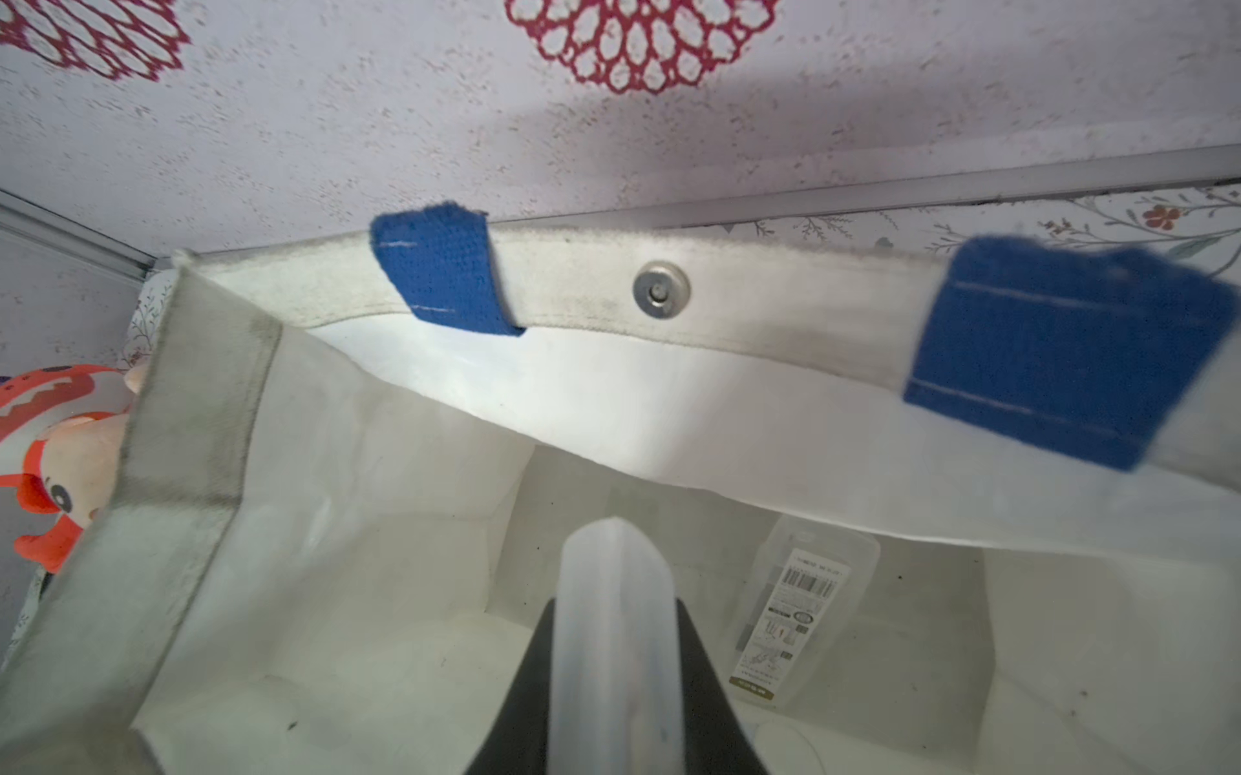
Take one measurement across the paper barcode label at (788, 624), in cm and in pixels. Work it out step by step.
Physical span: about 2.7 cm
Endpoints: (761, 608), (810, 637)
Span in pixels = sqrt((810 - 761)^2 + (637 - 608)^2) = 57 px
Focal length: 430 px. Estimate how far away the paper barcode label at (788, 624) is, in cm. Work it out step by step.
Depth = focal length * physical span / span in pixels = 430 * 2.7 / 57 = 20.4 cm
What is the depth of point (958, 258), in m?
0.08
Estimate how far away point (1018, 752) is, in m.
0.17
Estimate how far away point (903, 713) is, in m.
0.24
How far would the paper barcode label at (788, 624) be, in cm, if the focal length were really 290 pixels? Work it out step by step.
Depth = focal length * physical span / span in pixels = 290 * 2.7 / 57 = 13.7 cm
